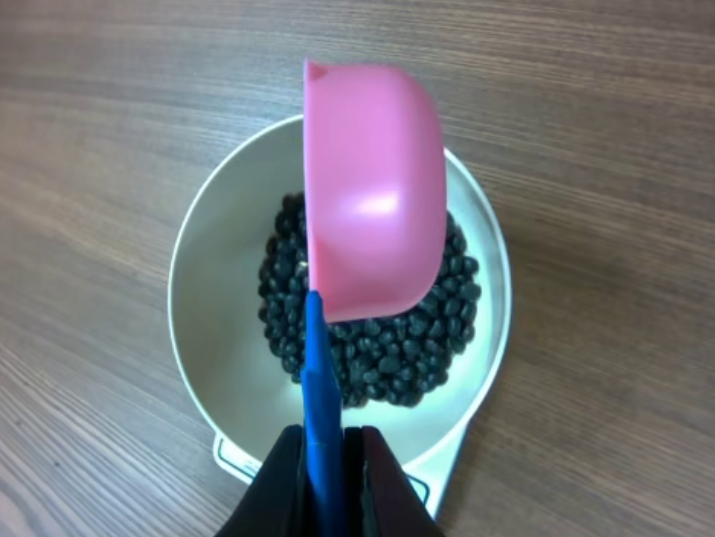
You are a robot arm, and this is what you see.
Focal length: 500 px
Is pixel [354, 374] less than 200 millimetres away from where the picture was taken? Reply YES or NO.
NO
Tell me the distance between the camera and pixel [420, 330].
253 millimetres
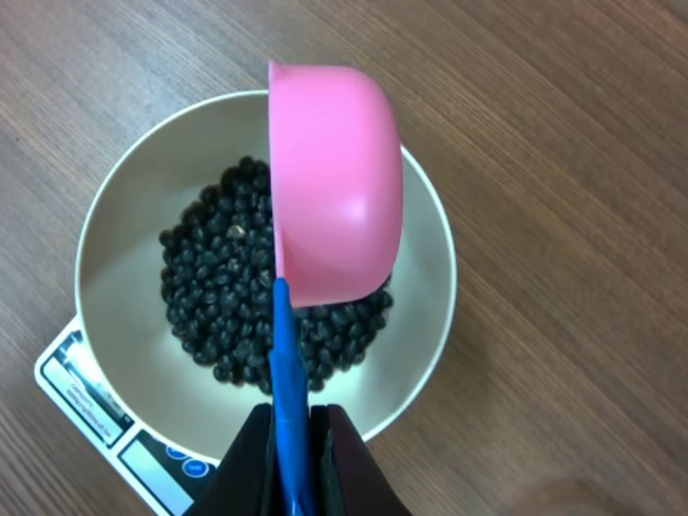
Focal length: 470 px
Is pixel [300, 191] less than 200 millimetres away from where the picture was taken? Reply YES or NO.
YES
Tell me the distance between the camera and pixel [19, 184].
305 millimetres
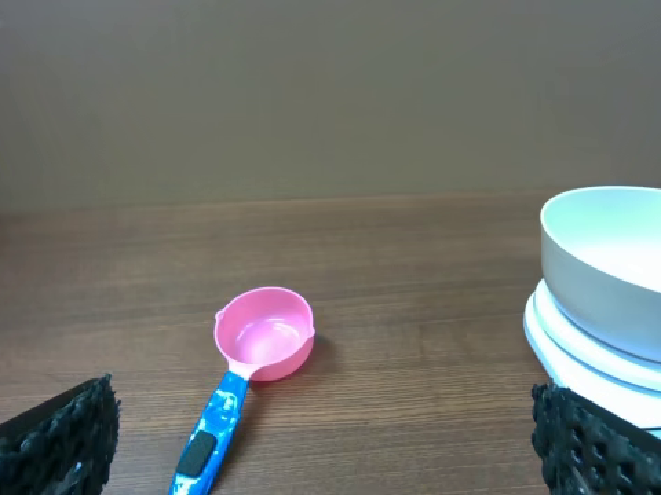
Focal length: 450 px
Is pixel [84, 114] less than 300 millimetres away from where the picture was taken? Reply YES or NO.
NO
Tell me the distance between the camera and pixel [470, 343].
358 millimetres
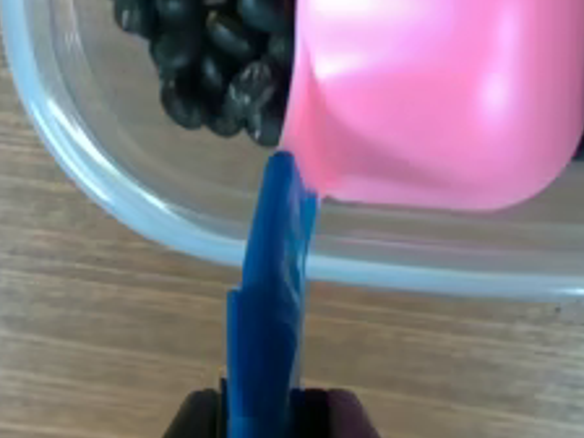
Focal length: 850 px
Is pixel [361, 353] less than 100 millimetres away from where the picture was taken? Reply YES or NO.
NO
Tell me the distance between the camera and pixel [82, 162].
132 millimetres
